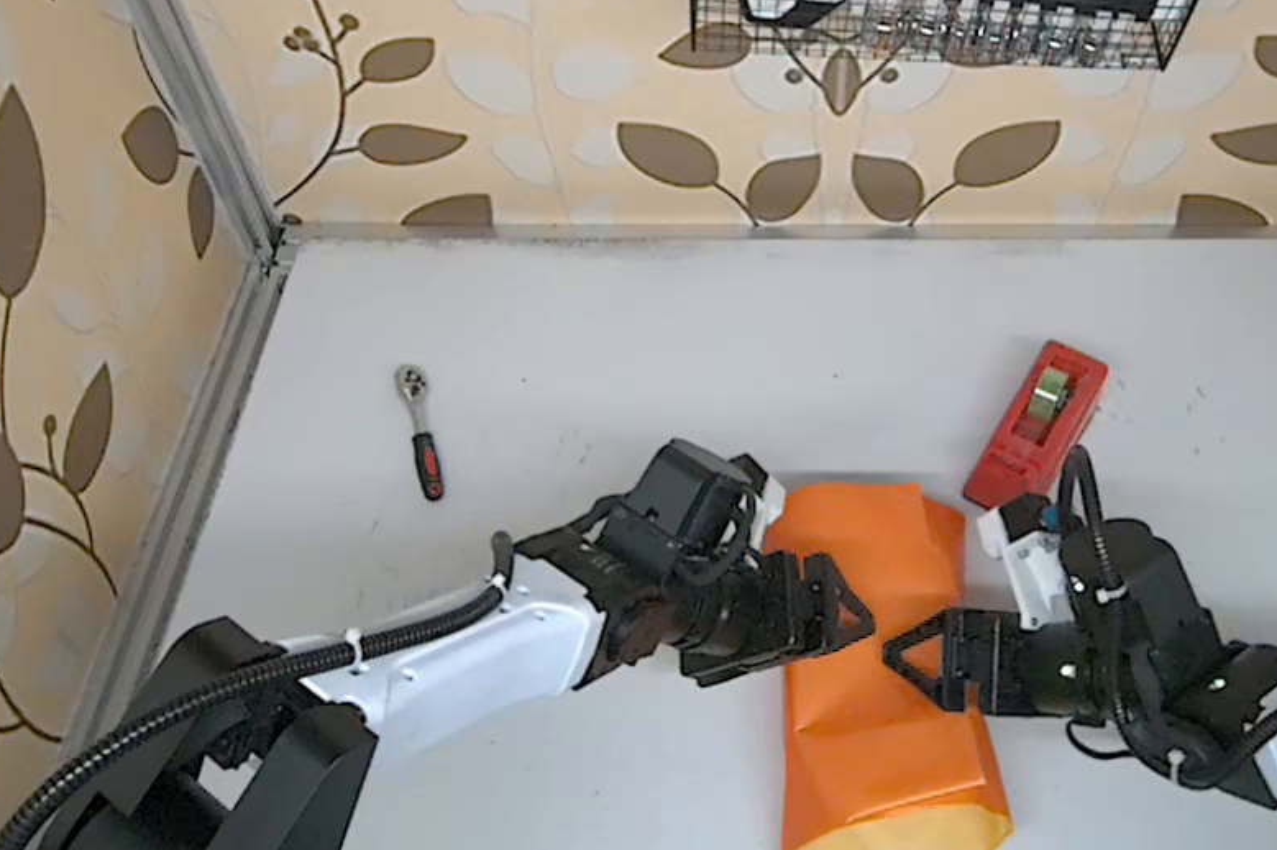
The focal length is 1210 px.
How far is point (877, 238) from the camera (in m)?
1.25
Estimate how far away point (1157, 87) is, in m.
1.13
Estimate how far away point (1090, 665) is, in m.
0.76
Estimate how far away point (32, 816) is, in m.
0.41
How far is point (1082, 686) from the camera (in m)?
0.75
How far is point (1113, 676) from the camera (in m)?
0.70
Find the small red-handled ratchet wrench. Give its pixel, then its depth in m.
(411, 381), 1.097 m
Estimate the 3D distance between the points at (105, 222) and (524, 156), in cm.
37.5
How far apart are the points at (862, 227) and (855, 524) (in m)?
0.42
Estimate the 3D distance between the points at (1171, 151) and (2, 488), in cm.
104.6
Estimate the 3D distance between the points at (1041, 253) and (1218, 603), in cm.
39.2
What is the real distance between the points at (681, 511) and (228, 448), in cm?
57.6
